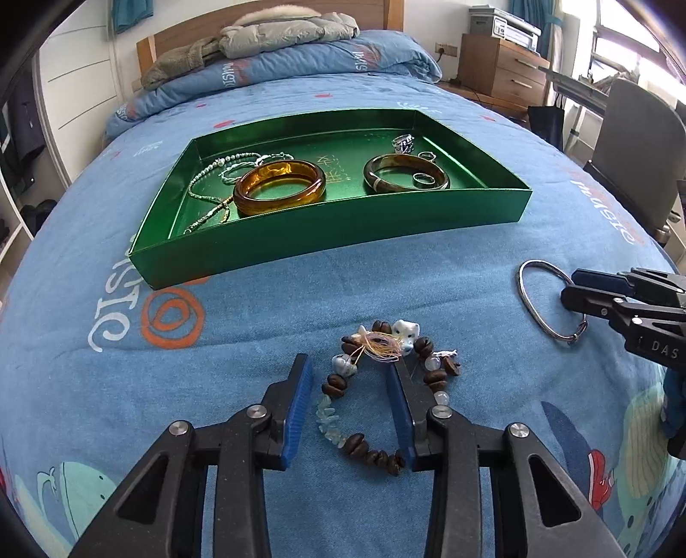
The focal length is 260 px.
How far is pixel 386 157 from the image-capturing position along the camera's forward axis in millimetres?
223

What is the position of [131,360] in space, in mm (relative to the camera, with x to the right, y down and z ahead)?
(-131, 41, 116)

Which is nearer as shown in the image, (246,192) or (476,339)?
(476,339)

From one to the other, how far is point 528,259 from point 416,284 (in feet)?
0.317

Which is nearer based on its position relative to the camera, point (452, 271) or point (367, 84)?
point (452, 271)

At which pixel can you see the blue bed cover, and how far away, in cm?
(257,309), 13.8 cm

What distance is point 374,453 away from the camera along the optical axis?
3.63 inches

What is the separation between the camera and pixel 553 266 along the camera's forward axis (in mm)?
159

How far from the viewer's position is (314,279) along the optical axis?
0.490 ft

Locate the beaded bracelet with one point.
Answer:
(335,386)

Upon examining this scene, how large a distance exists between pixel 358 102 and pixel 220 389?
0.540 meters

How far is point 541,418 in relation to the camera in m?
0.098

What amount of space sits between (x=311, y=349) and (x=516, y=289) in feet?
0.430

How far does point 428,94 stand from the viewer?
57.8 cm

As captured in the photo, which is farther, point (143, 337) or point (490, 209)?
point (490, 209)

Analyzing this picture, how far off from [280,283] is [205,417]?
0.276 feet

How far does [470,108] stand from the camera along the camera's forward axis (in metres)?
0.503

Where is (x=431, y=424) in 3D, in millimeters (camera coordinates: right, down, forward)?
(25, 40, 70)

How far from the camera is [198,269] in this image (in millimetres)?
145
